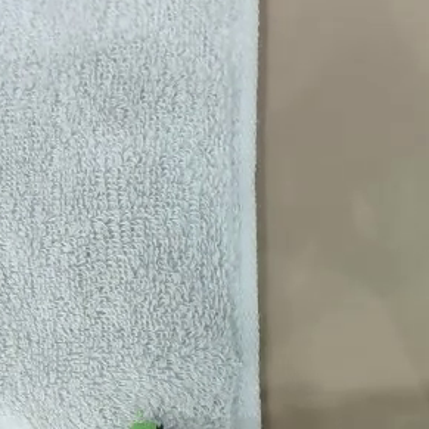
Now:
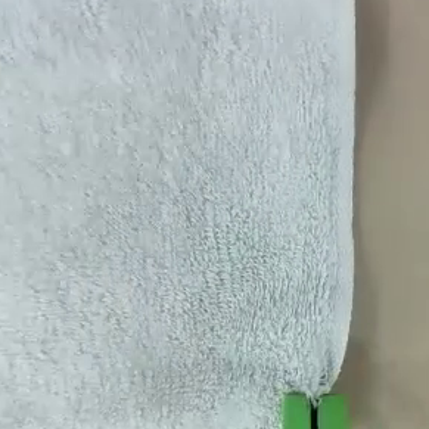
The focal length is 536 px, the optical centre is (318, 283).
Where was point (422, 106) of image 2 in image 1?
[361, 13]
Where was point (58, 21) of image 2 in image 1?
out of view
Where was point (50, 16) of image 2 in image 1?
out of view
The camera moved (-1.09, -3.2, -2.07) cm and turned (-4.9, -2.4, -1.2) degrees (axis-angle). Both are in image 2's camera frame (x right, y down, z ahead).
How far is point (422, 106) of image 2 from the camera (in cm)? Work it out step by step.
Same point in image 1: (361, 13)
Lens distortion: too large to triangulate
Estimated depth ≈ 14.1 cm
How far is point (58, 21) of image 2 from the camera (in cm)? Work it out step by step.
Same point in image 1: out of view, so can't triangulate
Estimated depth ≈ 12.7 cm
